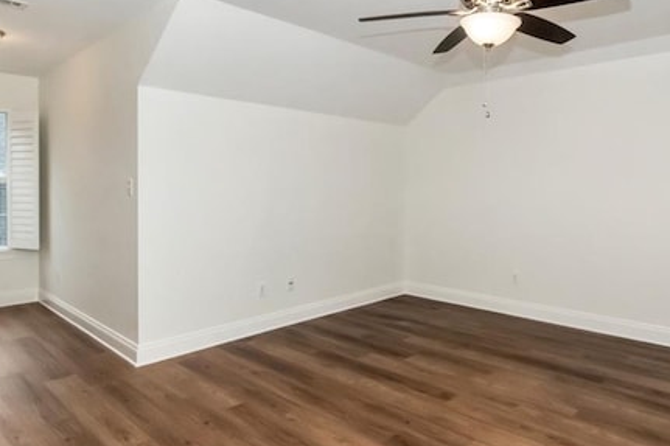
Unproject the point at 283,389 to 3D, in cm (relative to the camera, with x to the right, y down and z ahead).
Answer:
(-31, 107, 323)

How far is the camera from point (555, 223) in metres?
4.39

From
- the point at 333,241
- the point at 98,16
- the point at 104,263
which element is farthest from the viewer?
the point at 333,241

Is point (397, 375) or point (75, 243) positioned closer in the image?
point (397, 375)

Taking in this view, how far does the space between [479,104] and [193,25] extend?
118 inches

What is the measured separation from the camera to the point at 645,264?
12.5 feet

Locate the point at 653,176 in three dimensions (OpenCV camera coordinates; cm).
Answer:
(270, -39, 372)

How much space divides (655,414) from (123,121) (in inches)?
164

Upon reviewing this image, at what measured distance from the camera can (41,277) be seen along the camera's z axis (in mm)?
5858

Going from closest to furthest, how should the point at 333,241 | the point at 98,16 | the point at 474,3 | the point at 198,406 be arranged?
the point at 474,3 → the point at 198,406 → the point at 98,16 → the point at 333,241

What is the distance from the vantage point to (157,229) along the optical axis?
3.83m

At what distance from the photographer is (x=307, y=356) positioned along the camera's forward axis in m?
3.82

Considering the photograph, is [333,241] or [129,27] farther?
[333,241]

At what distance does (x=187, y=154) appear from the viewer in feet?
13.0

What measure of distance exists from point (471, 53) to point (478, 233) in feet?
6.29

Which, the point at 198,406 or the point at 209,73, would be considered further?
the point at 209,73

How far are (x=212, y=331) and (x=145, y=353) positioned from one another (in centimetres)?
54

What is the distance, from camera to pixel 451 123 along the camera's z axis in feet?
17.2

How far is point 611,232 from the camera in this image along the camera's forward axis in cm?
400

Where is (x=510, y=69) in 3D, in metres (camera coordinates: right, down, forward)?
(1.73, -1.52, 4.45)

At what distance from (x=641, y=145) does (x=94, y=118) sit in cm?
474

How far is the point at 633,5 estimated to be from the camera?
289 centimetres

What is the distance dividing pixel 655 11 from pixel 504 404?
2808 millimetres
